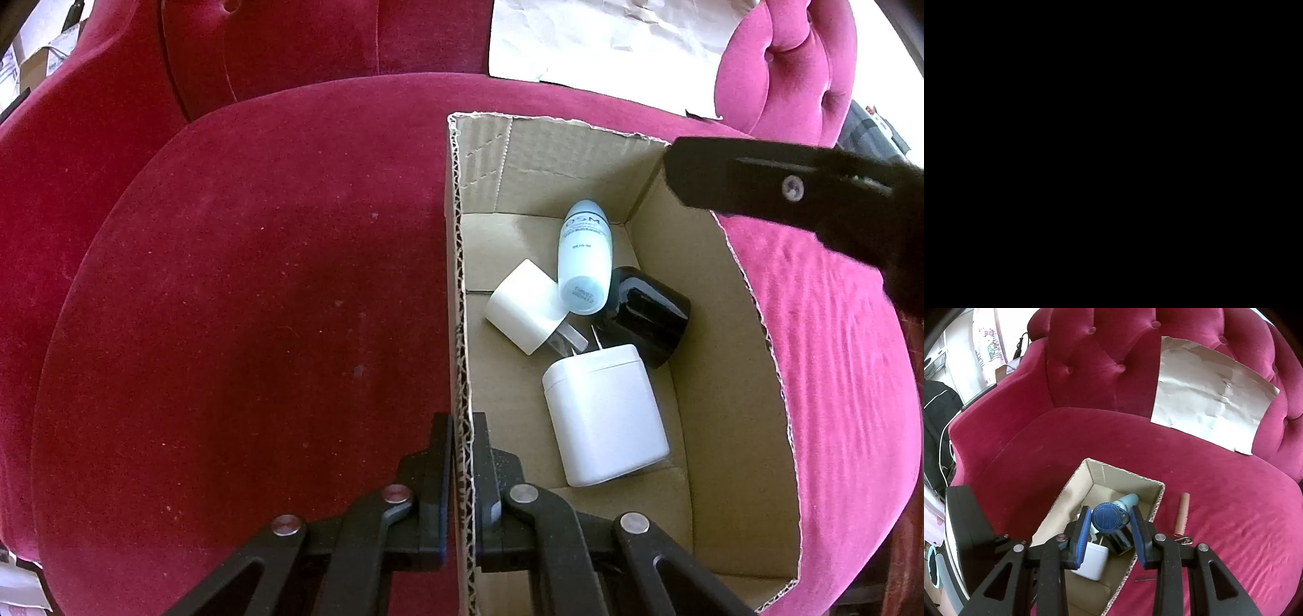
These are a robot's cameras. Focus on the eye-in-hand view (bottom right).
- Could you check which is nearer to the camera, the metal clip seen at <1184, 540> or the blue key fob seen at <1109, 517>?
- The blue key fob.
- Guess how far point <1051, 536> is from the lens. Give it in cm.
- 17.8 centimeters.
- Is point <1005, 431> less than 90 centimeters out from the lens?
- Yes.
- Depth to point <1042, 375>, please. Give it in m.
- 0.398 meters.
